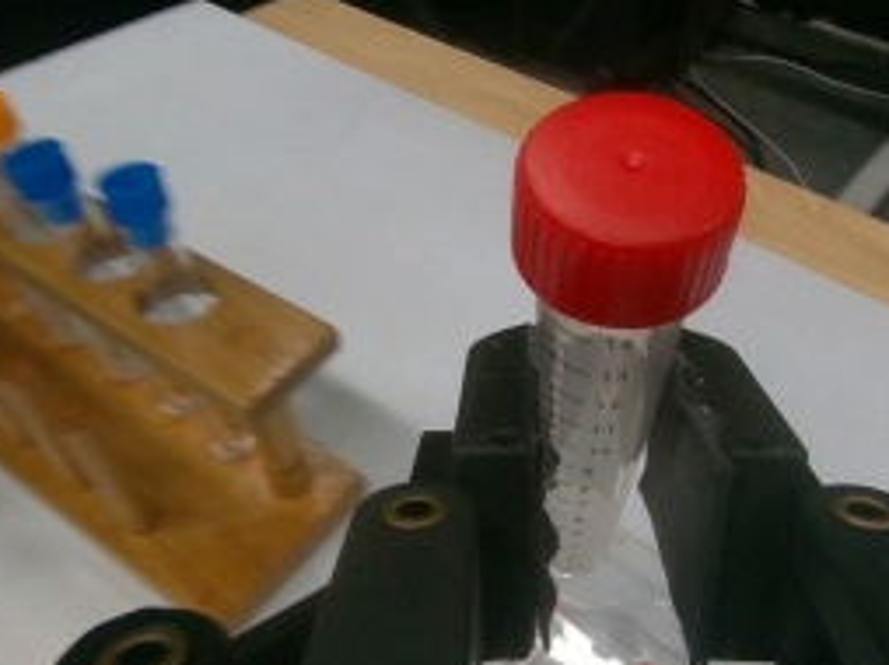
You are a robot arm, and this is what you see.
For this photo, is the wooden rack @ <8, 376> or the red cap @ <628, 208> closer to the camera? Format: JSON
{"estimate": "red cap"}
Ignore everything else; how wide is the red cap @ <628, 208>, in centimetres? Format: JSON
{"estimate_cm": 1.6}
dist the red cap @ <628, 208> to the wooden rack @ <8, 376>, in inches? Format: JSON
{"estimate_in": 8.6}
